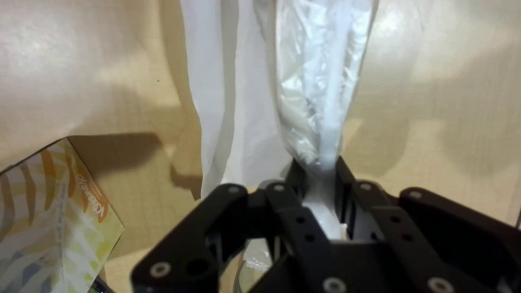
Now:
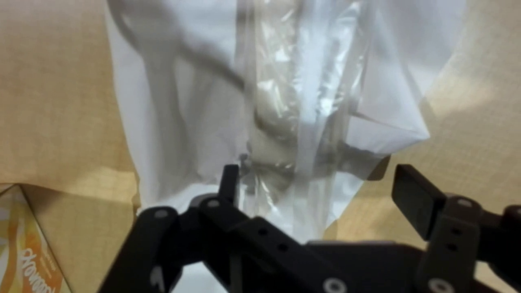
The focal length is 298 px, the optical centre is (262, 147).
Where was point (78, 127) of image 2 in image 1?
[88, 87]
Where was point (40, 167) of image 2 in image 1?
[75, 121]
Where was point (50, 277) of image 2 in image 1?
[99, 198]
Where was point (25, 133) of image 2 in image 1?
[61, 100]
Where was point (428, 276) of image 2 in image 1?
on the gripper
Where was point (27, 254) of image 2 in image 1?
[80, 177]
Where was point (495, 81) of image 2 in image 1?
out of view
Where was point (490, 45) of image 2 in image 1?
out of view
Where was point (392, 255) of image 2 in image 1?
on the gripper
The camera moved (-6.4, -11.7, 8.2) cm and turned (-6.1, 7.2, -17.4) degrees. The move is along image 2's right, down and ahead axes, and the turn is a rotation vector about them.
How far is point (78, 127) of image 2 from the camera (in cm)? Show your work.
Match in image 1: (88, 87)
Lens distortion: small
Without the rotation = (88, 87) rotated by (6.1, -7.2, 17.4) degrees = (61, -15)
Parallax in y = -15 - 127 = -142 px
Pixels from centre = -15 - 147 = -162 px
Depth = (focal length * move down - pixels from centre * move ahead) / parallax = (298 * (-11.7) - (-162) * 8.2) / (-142) = (-3486.6 - (-1328.4)) / (-142) = -2158.2 / (-142) = 15.2 cm
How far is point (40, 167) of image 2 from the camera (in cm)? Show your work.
Match in image 1: (75, 121)
Lens distortion: small
Without the rotation = (75, 121) rotated by (6.1, -7.2, 17.4) degrees = (37, 17)
Parallax in y = 17 - 167 = -150 px
Pixels from centre = 17 - 147 = -130 px
Depth = (focal length * move down - pixels from centre * move ahead) / parallax = (298 * (-11.7) - (-130) * 8.2) / (-150) = (-3486.6 - (-1066)) / (-150) = -2420.6 / (-150) = 16.1 cm
